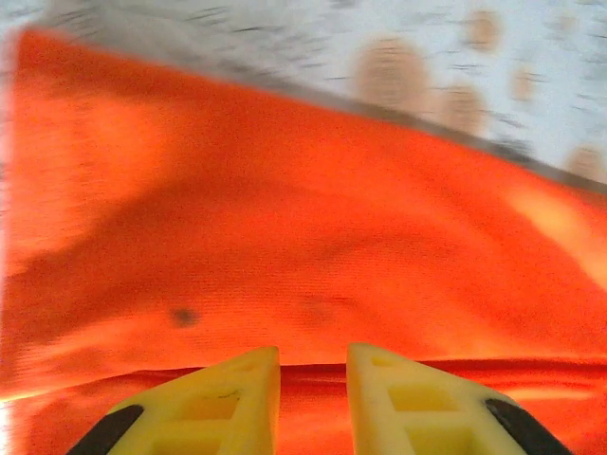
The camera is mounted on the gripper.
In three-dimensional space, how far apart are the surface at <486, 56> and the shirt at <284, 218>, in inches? Going straight from the surface at <486, 56> to the shirt at <284, 218> covers 5 in.
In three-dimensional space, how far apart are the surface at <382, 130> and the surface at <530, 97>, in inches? Going straight from the surface at <382, 130> to the surface at <530, 97> covers 4 in.
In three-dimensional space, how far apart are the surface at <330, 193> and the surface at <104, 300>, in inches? Going straight from the surface at <330, 193> to the surface at <104, 300> covers 4 in.
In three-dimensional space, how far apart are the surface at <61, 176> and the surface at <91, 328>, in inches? Going straight from the surface at <61, 176> to the surface at <91, 328> covers 2 in.
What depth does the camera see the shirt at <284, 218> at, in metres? The shirt at <284, 218> sits 0.14 m from the camera.
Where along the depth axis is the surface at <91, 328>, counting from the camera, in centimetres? The surface at <91, 328> has a depth from the camera of 12 cm.
